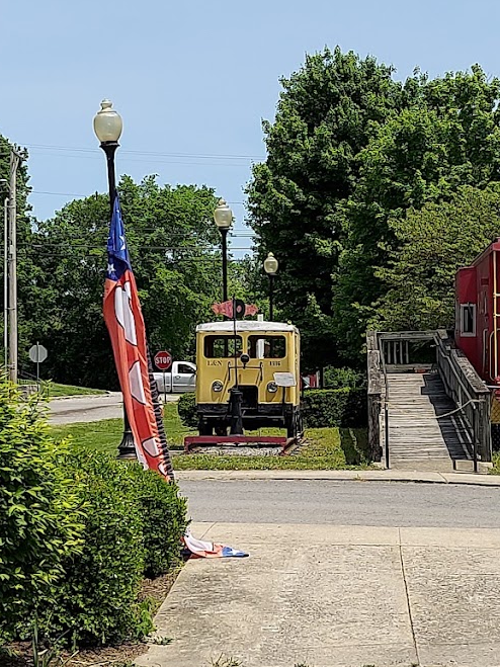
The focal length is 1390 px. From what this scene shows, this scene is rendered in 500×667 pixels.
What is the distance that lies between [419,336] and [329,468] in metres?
10.9

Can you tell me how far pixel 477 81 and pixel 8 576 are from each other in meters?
44.5

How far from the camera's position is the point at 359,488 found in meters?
20.7

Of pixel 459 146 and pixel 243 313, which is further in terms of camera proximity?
pixel 459 146

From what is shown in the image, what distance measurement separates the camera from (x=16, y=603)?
25.5 ft

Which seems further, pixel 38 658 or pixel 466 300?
pixel 466 300

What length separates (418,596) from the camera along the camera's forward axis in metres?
11.4

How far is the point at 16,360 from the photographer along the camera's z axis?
48.9m

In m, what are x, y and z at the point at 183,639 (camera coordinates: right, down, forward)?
(-0.47, 2.15, 9.77)

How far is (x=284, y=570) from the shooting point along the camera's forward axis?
41.9 feet

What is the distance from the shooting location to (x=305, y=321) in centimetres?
5627

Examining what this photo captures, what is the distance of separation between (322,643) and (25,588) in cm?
266

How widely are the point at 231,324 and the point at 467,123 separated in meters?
20.2

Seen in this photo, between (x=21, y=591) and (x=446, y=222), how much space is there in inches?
1245

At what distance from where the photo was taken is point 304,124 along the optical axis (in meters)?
56.7

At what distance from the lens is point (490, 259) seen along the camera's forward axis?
1080 inches

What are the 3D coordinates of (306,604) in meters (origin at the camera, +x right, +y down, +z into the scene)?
(0.45, 2.17, 11.12)

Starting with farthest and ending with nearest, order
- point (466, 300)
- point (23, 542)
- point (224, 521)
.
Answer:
point (466, 300) > point (224, 521) > point (23, 542)

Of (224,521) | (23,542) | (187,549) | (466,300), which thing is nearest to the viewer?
(23,542)

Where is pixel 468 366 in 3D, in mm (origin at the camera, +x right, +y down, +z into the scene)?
(4344, 666, 27632)

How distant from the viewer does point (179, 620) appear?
34.2ft

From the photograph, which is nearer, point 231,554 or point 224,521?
point 231,554

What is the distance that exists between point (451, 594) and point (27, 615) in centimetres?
449
